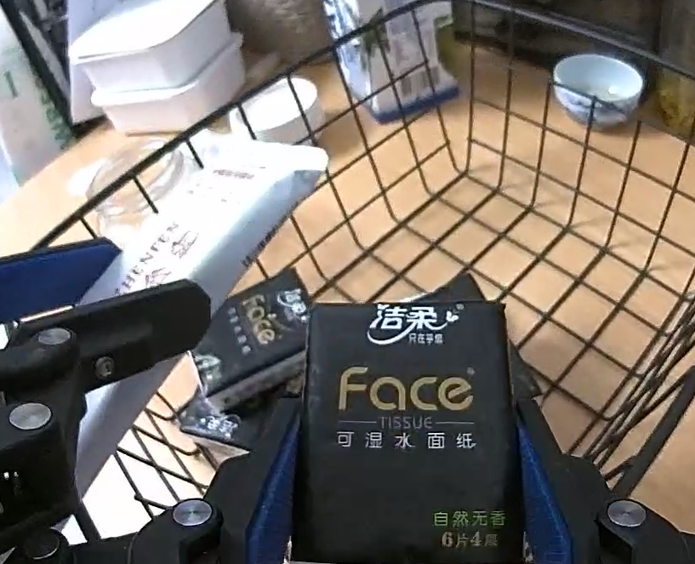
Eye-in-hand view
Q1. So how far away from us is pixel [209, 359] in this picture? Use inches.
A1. 9.0 in

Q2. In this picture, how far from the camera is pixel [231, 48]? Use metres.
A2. 0.429 m

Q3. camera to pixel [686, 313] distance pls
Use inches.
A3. 9.2 in

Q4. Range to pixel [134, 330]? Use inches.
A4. 4.3 in

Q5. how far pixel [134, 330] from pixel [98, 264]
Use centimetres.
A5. 5.5 cm

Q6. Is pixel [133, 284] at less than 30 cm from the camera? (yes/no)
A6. yes

